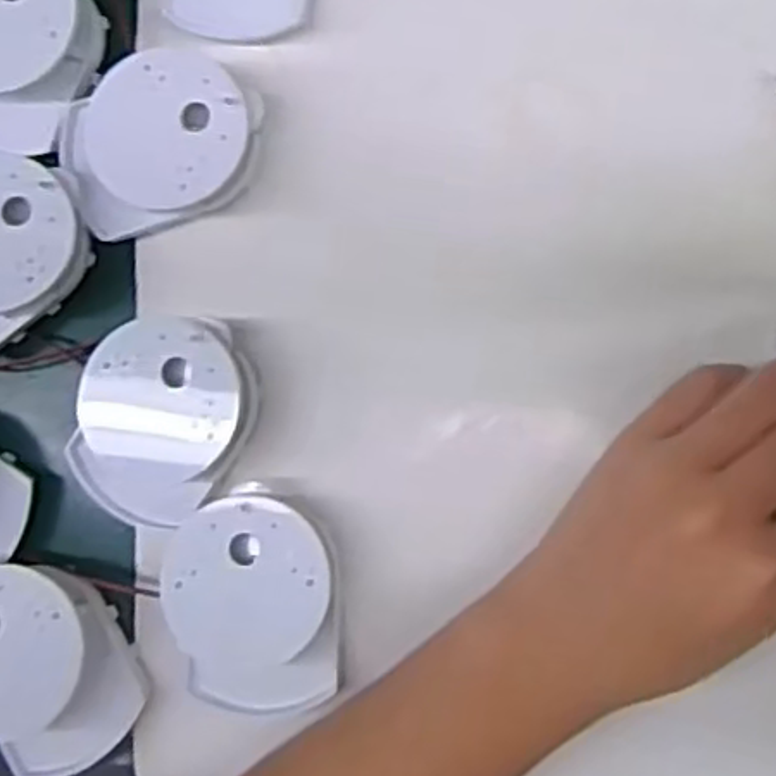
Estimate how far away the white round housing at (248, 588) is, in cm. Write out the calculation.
Endpoints: (248, 489), (248, 713)
Physical size: about 8.6 cm
Apparent size = 713 - 489 = 224 px
Focal length: about 1030 px
Distance from the camera = focal length * physical size / apparent size = 1030 * 8.6 / 224 = 39.5 cm
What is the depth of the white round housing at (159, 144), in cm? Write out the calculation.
Endpoints: (61, 141), (257, 141)
Physical size: about 7.8 cm
Apparent size = 257 - 61 = 196 px
Distance from the camera = focal length * physical size / apparent size = 1030 * 7.8 / 196 = 41.0 cm
